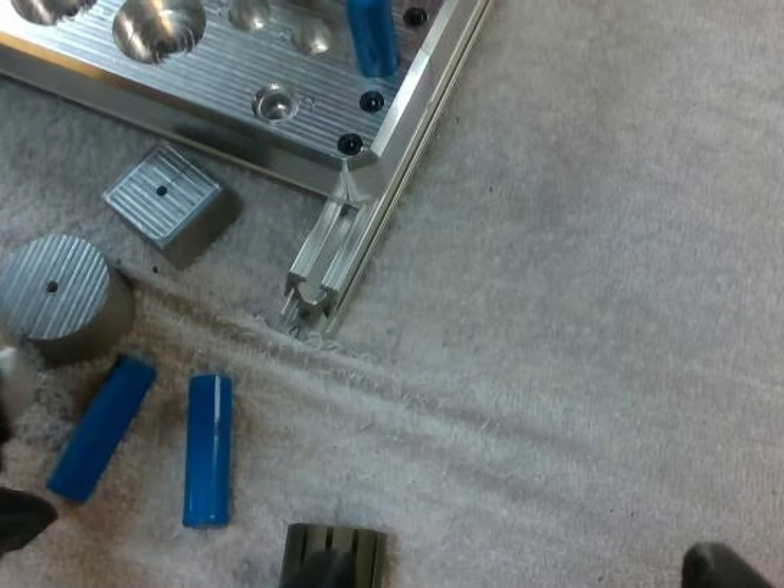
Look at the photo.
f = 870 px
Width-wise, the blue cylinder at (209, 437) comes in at 17 millimetres.
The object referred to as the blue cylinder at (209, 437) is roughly 65 millimetres long.
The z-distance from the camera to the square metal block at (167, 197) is 392 millimetres.
